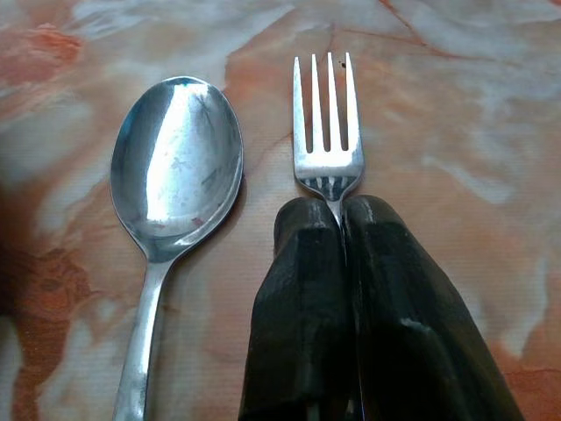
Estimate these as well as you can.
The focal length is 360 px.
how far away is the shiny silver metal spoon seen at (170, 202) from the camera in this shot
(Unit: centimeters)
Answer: 10.0cm
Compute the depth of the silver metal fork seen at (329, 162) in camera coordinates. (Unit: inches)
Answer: 5.0in
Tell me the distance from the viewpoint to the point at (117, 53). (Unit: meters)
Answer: 0.162m
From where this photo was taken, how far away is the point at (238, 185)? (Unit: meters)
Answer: 0.112m
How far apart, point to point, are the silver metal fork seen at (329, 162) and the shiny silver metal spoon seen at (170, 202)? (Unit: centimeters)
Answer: 5.8cm
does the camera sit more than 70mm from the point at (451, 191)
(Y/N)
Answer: Y
